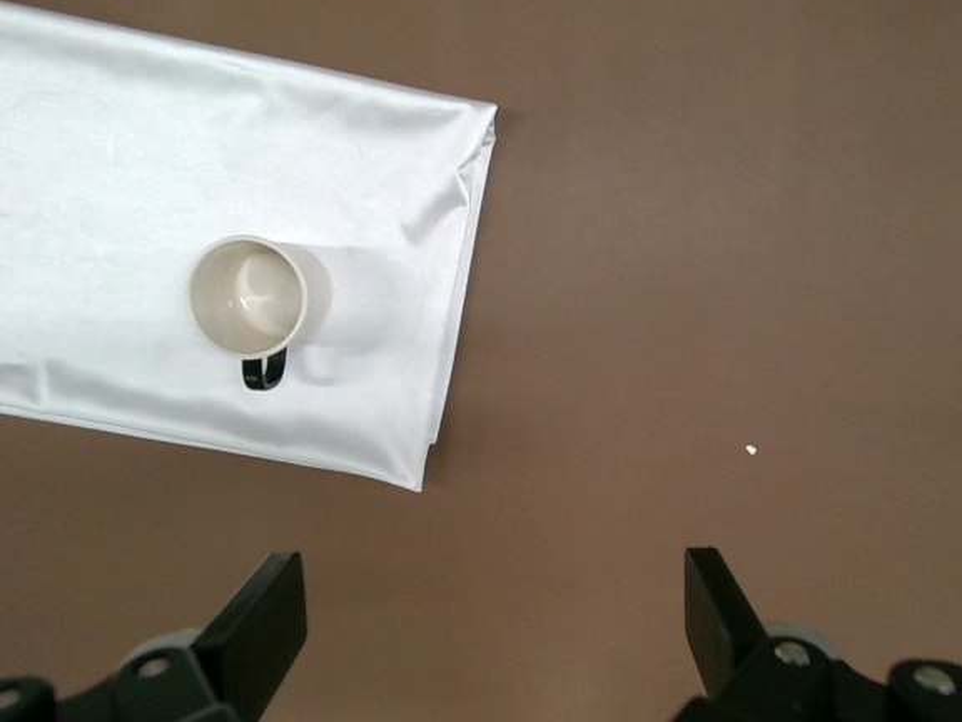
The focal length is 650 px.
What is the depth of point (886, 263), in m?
0.598
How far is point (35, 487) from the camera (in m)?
0.586
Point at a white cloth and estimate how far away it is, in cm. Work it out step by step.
Location: (151, 146)
Endpoints: (178, 442), (250, 56)
Size in pixels = √((250 − 178)² + (442 − 56)²) = 393 px
True size ≈ 34.6 cm
Depth = focal length × true size / size in pixels = 650 × 34.6 / 393 = 57.2 cm
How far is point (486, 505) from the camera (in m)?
0.605
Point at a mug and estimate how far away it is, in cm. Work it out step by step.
Location: (258, 288)
Endpoints: (194, 270), (299, 332)
Size in pixels = √((299 − 194)² + (332 − 270)²) = 122 px
True size ≈ 10.5 cm
Depth = focal length × true size / size in pixels = 650 × 10.5 / 122 = 55.9 cm
